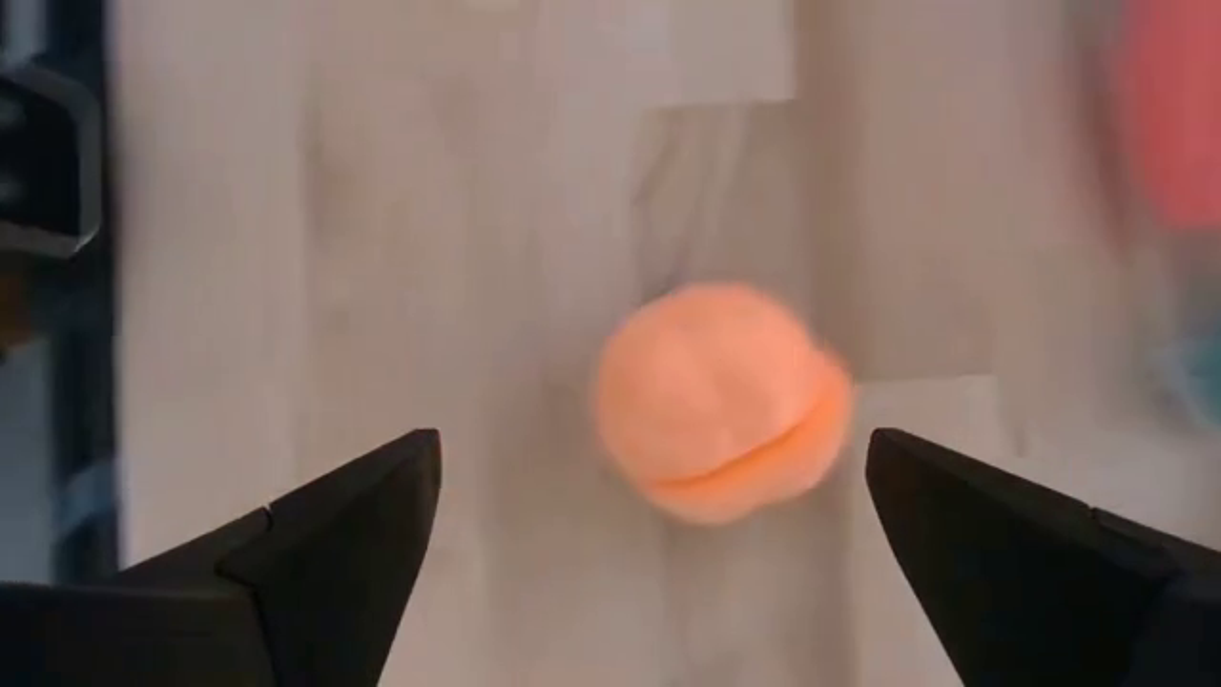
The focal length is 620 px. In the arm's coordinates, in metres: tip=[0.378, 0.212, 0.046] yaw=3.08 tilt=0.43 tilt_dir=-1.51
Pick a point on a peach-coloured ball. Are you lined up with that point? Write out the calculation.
Peach-coloured ball: pixel (720, 403)
Going straight down, the gripper lands at: (660, 436)
Error right in the picture ≈ 0.015 m
Error up in the picture ≈ 0.008 m
Picture right, in the arm's axes = (cos(yaw), sin(yaw)) = (cos(3.08), sin(3.08)) = (-0.998, 0.062)
Picture up, in the arm's axes = (-sin(yaw), cos(yaw)) = (-0.062, -0.998)
Move = error right × picture right + error up × picture up = 0.015 × (-0.998, 0.062) + 0.008 × (-0.062, -0.998) = (-0.015, -0.007) m
Target = tip + move = (0.378, 0.212) + (-0.015, -0.007) = (0.363, 0.205) m
Length of the move = √((-0.015)² + (-0.007)²) = 0.017 m
Lined up (within 0.02 m)? 0.017 < 0.02, so yes
